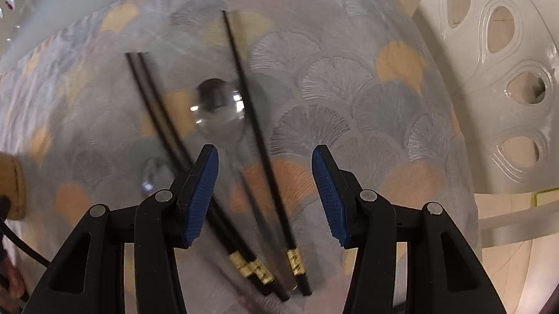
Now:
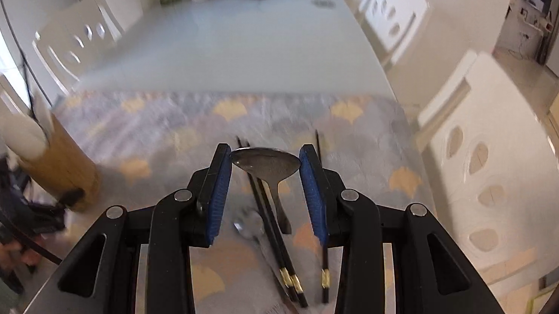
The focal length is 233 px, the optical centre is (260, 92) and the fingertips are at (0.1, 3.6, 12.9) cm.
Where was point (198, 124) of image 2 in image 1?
[87, 54]
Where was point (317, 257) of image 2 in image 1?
[263, 221]
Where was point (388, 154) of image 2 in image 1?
[365, 21]
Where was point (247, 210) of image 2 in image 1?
[159, 163]
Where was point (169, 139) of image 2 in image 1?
[61, 89]
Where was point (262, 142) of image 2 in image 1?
[160, 48]
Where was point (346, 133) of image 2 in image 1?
out of view
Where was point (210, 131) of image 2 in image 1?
[99, 56]
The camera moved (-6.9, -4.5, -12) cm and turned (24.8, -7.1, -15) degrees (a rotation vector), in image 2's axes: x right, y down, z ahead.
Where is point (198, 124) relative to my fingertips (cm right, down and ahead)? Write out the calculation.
In image 1: (87, 54)
Lens distortion: too large to triangulate
Estimated depth ~ 36.6 cm
Right of the camera ~ -10.1 cm
Down from the camera ~ 5.2 cm
From the fingertips = (right, down, depth) - fingertips = (-10.1, 5.2, 36.6) - (0.1, 3.6, 12.9) = (-10.2, 1.6, 23.7) cm
Would closing now pinch that exact spot? no
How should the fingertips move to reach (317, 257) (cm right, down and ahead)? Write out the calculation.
In image 1: (263, 221)
Lens distortion: too large to triangulate
Estimated depth ~ 20.8 cm
Right of the camera ~ 6.3 cm
Down from the camera ~ 18.4 cm
From the fingertips = (right, down, depth) - fingertips = (6.3, 18.4, 20.8) - (0.1, 3.6, 12.9) = (6.2, 14.8, 7.9) cm
Would closing now pinch that exact spot? no
